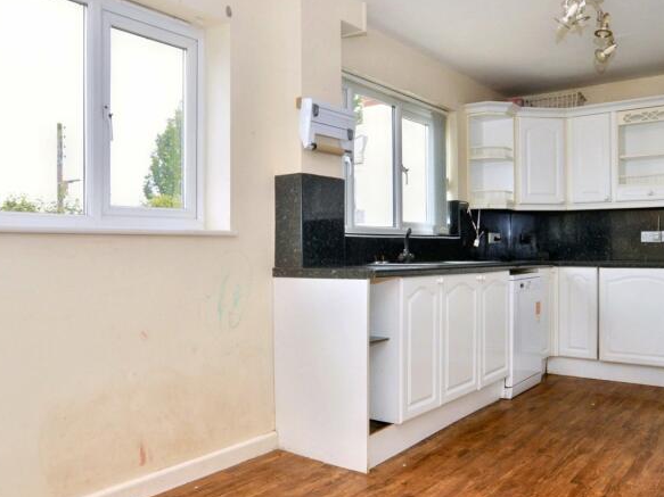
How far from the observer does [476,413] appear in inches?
152

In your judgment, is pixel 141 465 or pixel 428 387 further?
pixel 428 387

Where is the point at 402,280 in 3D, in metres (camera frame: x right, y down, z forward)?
(0.35, 0.16, 3.03)

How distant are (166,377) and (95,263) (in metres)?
0.61

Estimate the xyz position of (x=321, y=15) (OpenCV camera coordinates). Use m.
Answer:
(-0.06, -1.28, 3.30)

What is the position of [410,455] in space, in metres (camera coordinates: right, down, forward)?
(0.40, 1.06, 3.08)

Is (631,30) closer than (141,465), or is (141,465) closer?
(141,465)

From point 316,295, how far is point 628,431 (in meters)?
2.02

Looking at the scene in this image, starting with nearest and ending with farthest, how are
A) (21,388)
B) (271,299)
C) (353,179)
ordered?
(21,388)
(271,299)
(353,179)

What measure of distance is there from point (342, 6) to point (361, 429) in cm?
232

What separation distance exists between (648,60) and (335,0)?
2.76 m

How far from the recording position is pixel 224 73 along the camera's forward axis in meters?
3.01

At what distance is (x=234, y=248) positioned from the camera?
2.99 metres

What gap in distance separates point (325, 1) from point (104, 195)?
1.65m

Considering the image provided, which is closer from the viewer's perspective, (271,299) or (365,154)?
(271,299)

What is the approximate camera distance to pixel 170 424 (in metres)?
2.66

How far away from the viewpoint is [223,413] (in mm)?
2908

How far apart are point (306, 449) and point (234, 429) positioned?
0.39 m

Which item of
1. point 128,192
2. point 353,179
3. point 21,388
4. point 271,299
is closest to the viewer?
point 21,388

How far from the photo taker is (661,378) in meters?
4.63

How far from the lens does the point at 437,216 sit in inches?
193

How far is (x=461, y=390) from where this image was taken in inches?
139

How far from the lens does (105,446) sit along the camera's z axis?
2.42 metres
